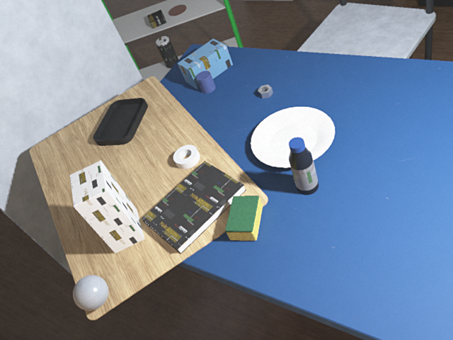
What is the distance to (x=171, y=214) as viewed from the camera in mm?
970

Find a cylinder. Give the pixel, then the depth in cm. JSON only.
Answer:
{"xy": [206, 81], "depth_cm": 122.8}

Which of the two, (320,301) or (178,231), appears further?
(178,231)

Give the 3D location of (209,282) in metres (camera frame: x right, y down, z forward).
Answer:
(-0.067, 0.456, 1.825)

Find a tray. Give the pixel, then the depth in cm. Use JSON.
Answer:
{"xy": [120, 122], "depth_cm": 128.0}

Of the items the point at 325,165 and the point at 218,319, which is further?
the point at 218,319

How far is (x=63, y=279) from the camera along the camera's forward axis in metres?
2.06

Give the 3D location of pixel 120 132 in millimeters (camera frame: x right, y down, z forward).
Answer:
(-292, -105, 1248)

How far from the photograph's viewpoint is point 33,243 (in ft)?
7.47

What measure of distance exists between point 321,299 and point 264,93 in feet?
1.88

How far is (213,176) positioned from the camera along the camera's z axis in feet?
3.31

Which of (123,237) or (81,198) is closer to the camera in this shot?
(81,198)

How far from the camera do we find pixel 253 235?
2.859 feet

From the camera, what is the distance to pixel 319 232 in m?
0.86

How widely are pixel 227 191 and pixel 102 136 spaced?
1.558 feet

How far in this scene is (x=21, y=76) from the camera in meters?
1.35

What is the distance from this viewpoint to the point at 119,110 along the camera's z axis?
1318 millimetres

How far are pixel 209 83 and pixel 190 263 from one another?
1.776ft

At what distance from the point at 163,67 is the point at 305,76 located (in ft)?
4.50
